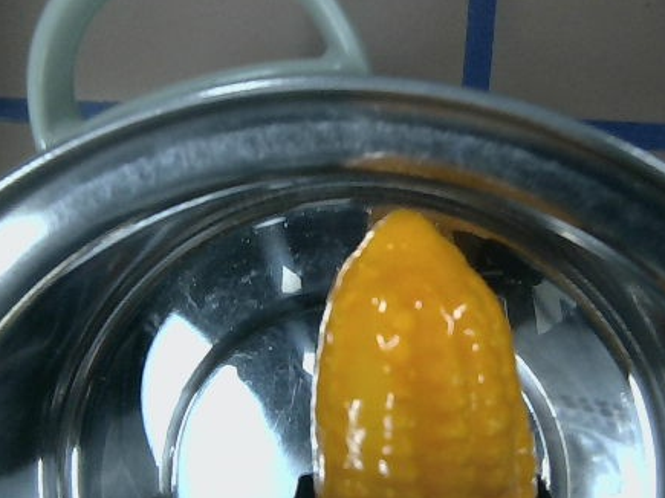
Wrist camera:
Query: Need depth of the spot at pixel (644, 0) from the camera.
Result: Estimated at 231 mm.
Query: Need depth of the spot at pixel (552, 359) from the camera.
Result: Estimated at 201 mm.
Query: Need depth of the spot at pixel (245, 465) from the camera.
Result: Estimated at 209 mm.
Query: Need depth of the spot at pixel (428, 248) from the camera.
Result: Estimated at 130 mm.
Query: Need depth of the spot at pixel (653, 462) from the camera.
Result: Estimated at 200 mm.
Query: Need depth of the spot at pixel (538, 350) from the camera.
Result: Estimated at 200 mm.
